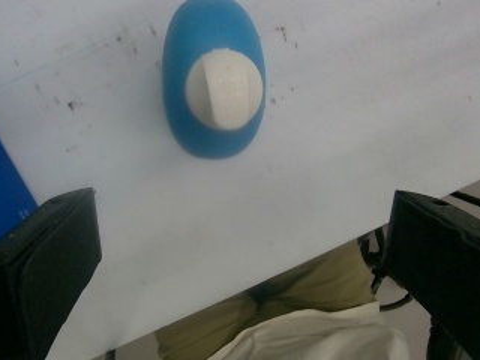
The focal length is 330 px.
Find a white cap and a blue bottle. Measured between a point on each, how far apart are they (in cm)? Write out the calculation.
White cap: at (225, 86), depth ≈ 12.9 cm
Blue bottle: at (213, 71), depth ≈ 13.0 cm
Difference in the image plane ≈ 0.8 cm
Depth difference = 13.0 − 12.9 = 0.1 cm
Straight-line distance = √(difference in the image plane² + depth difference²) = √(0.8² + 0.1²) = 0.8 cm
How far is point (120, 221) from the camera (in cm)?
33.6
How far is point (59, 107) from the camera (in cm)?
30.4
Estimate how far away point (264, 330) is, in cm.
52.1
